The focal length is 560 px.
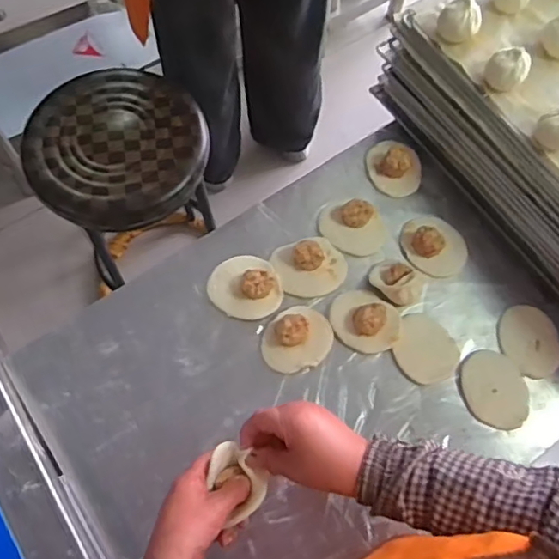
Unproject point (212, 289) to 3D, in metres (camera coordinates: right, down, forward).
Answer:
(-0.088, 0.014, 0.735)

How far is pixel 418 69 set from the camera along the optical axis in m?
0.77

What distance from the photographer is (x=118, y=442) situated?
0.67 m

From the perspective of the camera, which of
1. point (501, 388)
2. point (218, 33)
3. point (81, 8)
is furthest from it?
point (81, 8)

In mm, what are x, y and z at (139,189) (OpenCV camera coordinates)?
(-237, -153, 949)

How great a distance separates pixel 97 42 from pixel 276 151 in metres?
0.64

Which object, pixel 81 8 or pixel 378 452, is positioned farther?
pixel 81 8

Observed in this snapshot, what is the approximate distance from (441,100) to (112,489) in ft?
2.13

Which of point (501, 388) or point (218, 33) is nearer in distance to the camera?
point (501, 388)

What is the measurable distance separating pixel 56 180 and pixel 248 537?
663 mm

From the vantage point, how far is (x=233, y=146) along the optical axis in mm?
1531

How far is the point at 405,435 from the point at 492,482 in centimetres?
22.3

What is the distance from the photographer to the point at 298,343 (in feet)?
2.28

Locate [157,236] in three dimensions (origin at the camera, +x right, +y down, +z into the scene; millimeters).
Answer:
(-339, -119, 1556)

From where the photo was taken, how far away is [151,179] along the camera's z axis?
3.135 ft

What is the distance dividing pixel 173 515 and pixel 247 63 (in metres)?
1.18

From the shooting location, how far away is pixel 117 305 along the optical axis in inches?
28.73

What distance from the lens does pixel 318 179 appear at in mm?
810

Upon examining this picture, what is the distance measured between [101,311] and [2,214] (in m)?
1.02

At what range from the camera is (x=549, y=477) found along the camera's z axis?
1.463ft

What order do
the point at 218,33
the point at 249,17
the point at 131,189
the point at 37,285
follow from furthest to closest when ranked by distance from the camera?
the point at 37,285 → the point at 249,17 → the point at 218,33 → the point at 131,189

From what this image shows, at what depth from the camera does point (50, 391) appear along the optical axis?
0.69 meters

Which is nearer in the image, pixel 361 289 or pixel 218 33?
pixel 361 289
